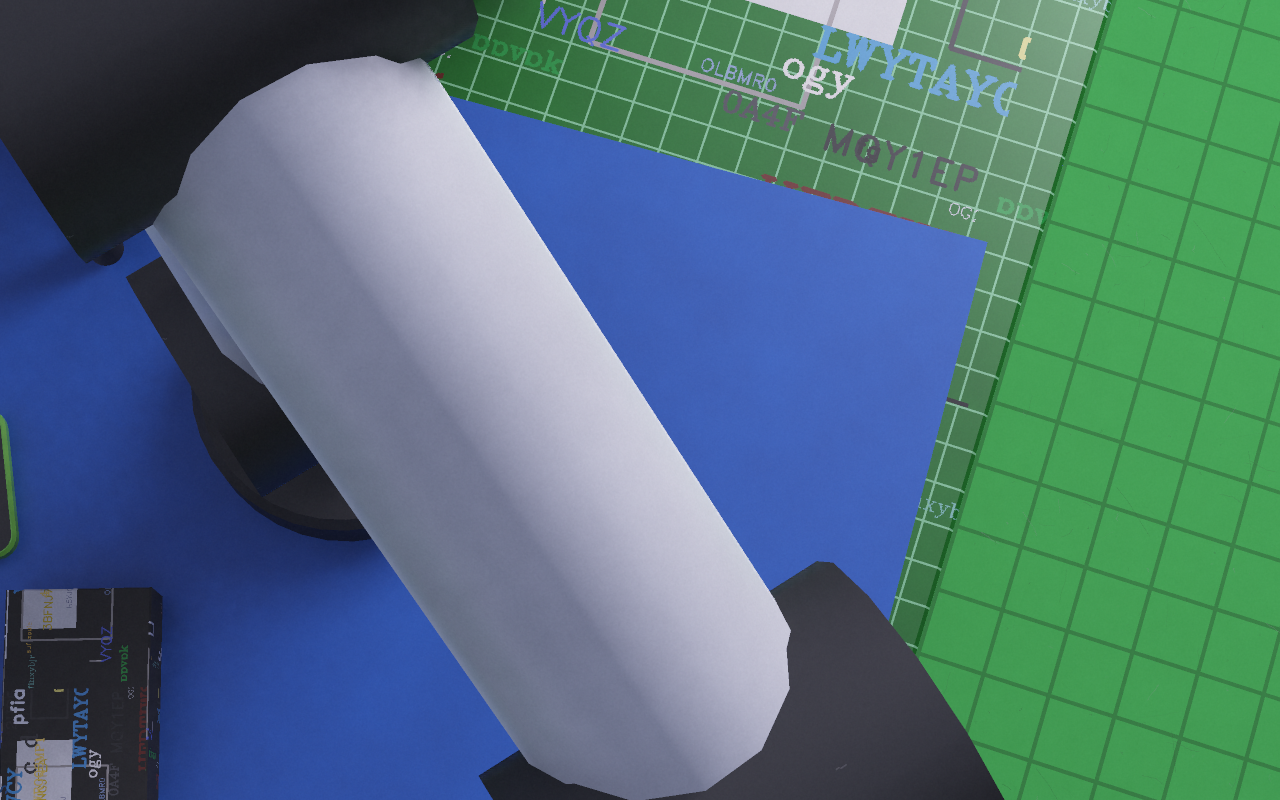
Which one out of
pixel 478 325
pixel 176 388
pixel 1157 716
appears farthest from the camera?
pixel 1157 716

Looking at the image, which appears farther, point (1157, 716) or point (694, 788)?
point (1157, 716)

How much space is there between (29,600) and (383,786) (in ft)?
0.563

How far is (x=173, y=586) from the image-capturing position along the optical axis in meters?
1.096

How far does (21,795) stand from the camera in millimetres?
1047

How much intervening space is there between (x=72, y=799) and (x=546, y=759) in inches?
18.43

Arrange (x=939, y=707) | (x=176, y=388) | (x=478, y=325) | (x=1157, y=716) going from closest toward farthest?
(x=478, y=325), (x=939, y=707), (x=176, y=388), (x=1157, y=716)

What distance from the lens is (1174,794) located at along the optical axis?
6.059 ft

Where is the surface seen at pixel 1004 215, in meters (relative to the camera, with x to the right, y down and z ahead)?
(0.167, -0.085, 1.140)

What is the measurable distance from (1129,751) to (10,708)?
102.7cm

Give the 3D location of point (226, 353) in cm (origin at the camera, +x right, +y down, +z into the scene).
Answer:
(-15.3, -1.7, 91.7)

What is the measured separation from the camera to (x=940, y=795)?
631 mm

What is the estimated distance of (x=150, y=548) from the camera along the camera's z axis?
3.608ft

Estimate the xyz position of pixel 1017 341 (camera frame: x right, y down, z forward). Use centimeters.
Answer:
(29.2, -4.5, 192.5)

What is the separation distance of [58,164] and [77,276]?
22.99 inches

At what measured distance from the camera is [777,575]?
3.609 ft

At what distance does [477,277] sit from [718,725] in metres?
0.129

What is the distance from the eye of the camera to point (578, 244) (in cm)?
113.4

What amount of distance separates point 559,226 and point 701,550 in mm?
525

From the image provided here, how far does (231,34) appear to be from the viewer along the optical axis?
56.0 centimetres

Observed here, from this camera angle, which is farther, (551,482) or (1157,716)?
(1157,716)

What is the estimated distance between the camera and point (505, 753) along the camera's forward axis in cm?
108.1
